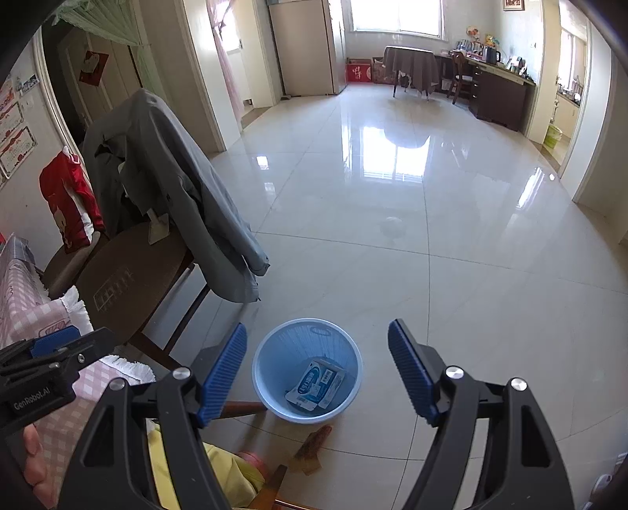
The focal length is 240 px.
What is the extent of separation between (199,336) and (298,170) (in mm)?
1107

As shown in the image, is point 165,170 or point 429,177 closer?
point 165,170

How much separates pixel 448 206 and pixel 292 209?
0.827 metres

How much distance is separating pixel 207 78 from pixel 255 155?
0.796 meters

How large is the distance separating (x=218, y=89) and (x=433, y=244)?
1.937 m

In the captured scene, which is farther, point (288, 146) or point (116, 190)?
point (288, 146)

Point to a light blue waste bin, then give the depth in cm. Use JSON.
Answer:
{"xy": [275, 345], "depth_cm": 56.7}

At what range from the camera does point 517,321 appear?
692mm

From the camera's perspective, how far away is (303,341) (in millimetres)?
634

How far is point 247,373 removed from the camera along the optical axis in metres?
0.735

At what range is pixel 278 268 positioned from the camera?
99.0 cm

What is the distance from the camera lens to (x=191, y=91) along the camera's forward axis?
4.434 ft

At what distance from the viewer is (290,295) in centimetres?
90.4

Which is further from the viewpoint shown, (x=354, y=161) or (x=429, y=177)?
(x=354, y=161)

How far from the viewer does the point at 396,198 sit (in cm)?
118.5

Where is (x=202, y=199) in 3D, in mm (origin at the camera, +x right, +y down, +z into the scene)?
(-245, -139, 472)

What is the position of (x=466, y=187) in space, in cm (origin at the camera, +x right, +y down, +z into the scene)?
(90.6, -46.0, 120.4)

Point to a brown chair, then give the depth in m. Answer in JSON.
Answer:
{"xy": [130, 270], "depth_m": 0.514}

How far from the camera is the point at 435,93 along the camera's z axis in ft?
8.410
